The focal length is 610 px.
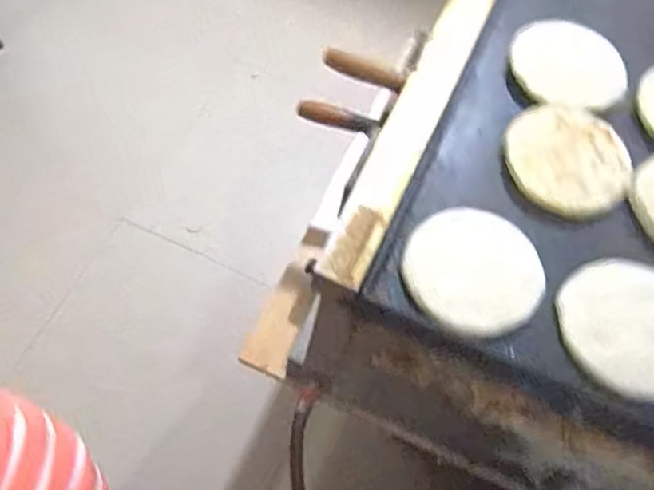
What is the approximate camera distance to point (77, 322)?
1406mm

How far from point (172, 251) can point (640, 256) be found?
1.120 m

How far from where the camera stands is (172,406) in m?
1.306

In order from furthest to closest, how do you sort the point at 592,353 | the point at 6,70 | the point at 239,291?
1. the point at 6,70
2. the point at 239,291
3. the point at 592,353

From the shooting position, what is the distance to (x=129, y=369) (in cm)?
135.7

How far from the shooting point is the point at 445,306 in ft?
1.830

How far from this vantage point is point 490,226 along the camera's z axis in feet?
1.938

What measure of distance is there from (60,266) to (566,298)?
4.055ft

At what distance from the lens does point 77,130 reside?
163.7 cm

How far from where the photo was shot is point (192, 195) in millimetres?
1566

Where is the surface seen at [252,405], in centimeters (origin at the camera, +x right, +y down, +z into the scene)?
(-15.8, 33.8, 128.5)

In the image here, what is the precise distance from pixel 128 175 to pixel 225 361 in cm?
58.4

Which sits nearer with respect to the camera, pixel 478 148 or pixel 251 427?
pixel 478 148

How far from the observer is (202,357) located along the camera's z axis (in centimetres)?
136.1

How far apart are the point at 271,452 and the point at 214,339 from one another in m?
0.284

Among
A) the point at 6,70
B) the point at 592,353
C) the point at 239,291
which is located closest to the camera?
the point at 592,353

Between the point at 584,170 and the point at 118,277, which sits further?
the point at 118,277

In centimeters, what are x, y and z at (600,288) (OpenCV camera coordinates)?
(25.1, 4.0, 57.6)

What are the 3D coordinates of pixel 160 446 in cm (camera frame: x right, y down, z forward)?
(-34.6, 41.9, 125.5)

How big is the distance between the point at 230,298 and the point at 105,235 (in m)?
0.367

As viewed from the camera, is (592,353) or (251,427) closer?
(592,353)

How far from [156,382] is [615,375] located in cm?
103.0

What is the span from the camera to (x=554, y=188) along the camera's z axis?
2.014 ft
